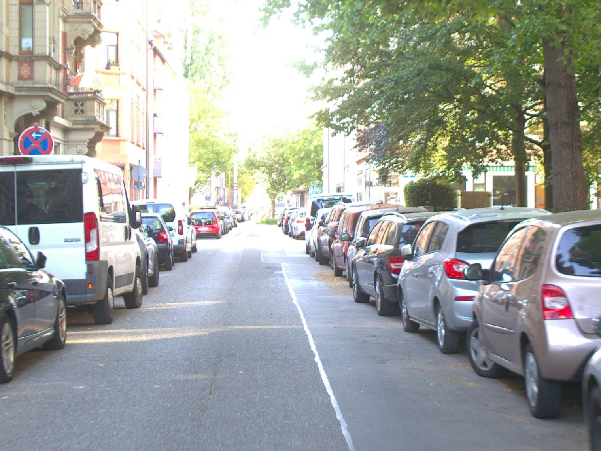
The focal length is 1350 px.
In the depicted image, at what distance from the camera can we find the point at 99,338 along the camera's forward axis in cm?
1568

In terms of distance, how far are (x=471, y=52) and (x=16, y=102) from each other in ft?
49.3

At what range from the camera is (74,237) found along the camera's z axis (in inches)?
662

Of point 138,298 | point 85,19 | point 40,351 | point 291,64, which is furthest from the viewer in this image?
point 85,19

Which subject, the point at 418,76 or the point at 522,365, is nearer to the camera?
the point at 522,365

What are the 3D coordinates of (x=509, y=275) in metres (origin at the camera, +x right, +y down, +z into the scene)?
(1.78, 0.42, 11.57)

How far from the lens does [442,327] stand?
14.9 metres

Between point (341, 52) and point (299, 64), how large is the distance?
1.38 m

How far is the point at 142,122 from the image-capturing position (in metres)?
67.5

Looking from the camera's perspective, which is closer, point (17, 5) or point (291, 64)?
point (17, 5)

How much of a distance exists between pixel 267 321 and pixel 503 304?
6.73 meters

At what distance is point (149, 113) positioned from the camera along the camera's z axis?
72113 millimetres

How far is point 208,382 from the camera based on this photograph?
11.6 metres

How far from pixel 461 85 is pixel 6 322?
2577cm

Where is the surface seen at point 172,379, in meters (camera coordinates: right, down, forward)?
(-1.13, 1.34, 11.92)

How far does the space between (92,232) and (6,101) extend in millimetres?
17329

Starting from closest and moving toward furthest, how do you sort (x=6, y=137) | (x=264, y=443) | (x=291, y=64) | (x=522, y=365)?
(x=264, y=443)
(x=522, y=365)
(x=6, y=137)
(x=291, y=64)

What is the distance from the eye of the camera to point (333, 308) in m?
20.2

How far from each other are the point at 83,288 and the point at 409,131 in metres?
28.4

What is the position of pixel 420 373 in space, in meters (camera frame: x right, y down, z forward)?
(1.10, 1.35, 12.48)

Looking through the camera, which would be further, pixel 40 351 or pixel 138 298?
pixel 138 298

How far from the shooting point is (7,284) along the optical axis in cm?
1120

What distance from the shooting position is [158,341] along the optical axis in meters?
15.1
